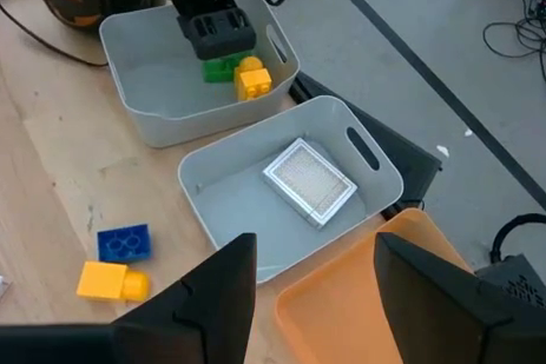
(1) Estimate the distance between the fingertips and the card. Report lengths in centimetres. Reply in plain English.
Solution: I estimate 32.2cm.
